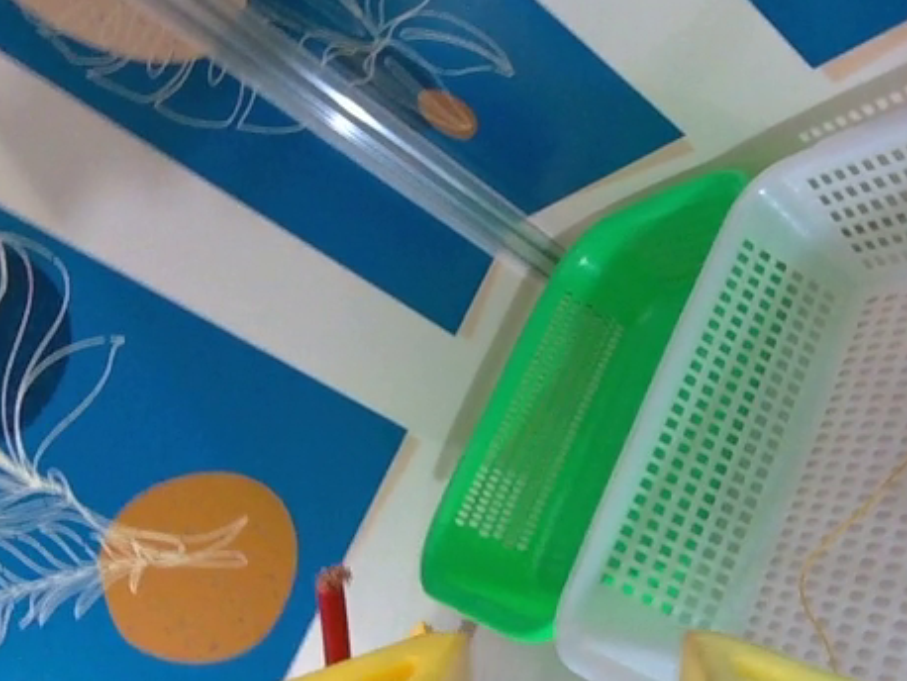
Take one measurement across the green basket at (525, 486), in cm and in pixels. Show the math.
Physical size ≈ 37.2 cm
Edges: (474, 618), (655, 196)
Apparent size = √((655 − 474)² + (618 − 196)²) = 459 px
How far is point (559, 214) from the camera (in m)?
0.786
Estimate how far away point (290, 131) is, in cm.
72.8
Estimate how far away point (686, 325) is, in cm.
50.1
